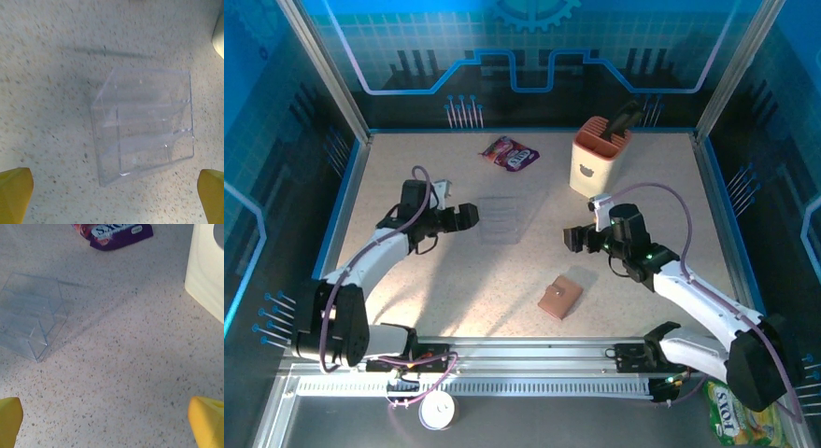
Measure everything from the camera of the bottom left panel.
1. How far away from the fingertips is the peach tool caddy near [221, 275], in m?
0.208
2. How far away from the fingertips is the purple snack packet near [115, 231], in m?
0.356
